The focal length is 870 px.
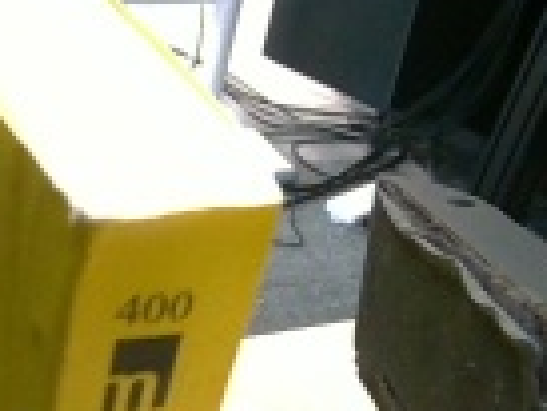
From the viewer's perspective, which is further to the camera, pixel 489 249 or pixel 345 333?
pixel 345 333

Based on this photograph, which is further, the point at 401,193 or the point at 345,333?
the point at 345,333

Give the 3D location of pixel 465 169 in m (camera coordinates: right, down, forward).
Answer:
(0.361, -0.068, 1.834)

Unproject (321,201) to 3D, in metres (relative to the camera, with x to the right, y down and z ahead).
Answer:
(0.090, -0.006, 1.869)

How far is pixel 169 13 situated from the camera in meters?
2.238

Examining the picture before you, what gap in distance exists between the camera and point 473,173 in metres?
1.820

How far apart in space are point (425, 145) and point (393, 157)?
0.317 feet

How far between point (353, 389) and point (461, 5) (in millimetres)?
1444

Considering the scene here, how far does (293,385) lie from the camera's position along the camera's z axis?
383 mm

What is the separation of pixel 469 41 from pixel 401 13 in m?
0.136

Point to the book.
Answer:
(29, 173)

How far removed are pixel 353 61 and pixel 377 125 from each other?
145 millimetres

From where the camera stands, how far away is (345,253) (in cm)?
171.5

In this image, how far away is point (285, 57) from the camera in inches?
83.46

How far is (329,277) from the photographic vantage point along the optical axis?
1.634m

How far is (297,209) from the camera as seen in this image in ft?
6.002

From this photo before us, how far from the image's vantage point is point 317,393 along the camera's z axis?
0.382 m
